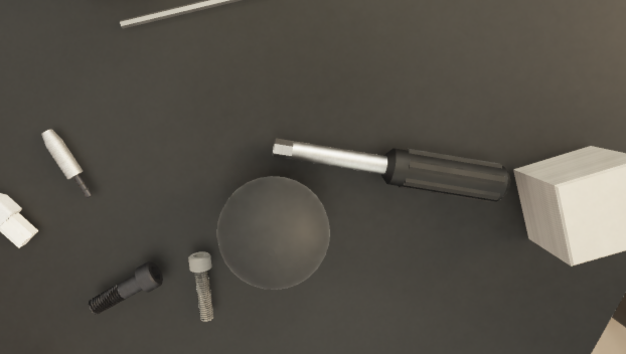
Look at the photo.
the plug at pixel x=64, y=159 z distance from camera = 23.9 cm.
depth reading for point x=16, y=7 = 23.0 cm.
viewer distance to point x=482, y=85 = 25.2 cm.
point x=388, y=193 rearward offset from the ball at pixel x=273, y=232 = 5.7 cm.
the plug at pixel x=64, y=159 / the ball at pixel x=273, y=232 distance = 12.5 cm.
